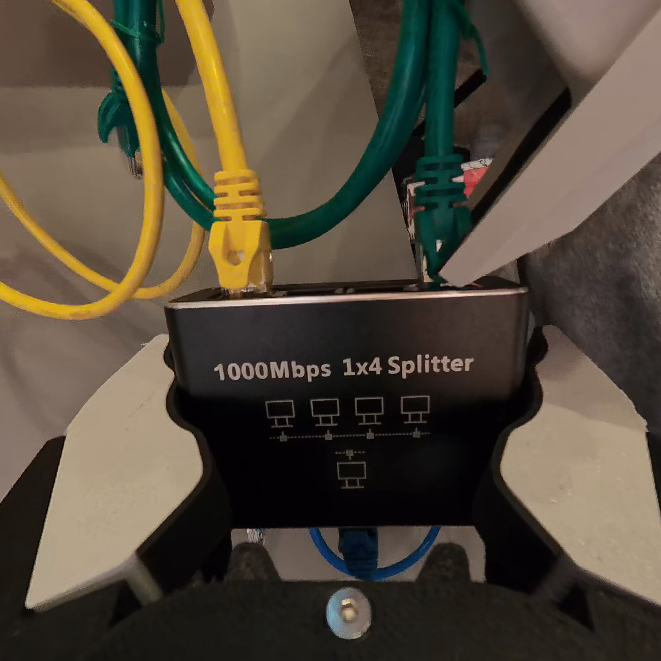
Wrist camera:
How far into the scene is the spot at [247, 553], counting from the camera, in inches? 2.3 inches
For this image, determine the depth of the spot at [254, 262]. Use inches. 3.6 inches
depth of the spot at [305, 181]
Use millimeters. 296 millimeters
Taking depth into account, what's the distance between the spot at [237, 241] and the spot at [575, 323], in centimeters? 29.8 centimeters
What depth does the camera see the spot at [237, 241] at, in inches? 3.6 inches
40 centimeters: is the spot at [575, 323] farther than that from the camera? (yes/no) No
